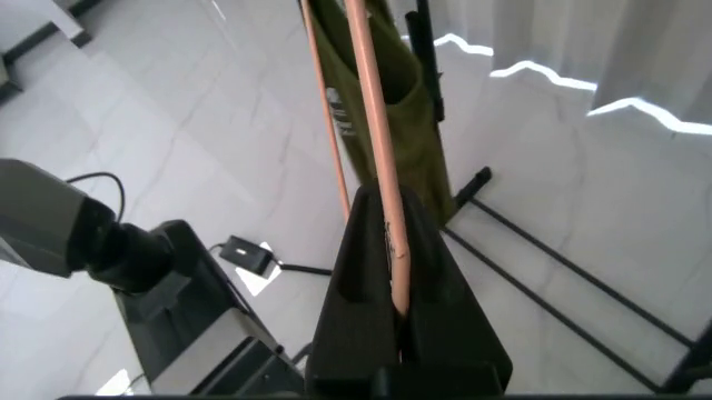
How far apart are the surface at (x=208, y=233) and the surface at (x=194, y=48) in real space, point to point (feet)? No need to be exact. 5
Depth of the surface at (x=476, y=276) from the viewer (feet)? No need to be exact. 4
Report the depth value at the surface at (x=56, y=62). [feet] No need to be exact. 11
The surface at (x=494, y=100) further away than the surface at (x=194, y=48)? Nope.
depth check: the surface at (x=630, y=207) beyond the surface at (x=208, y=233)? Nope.
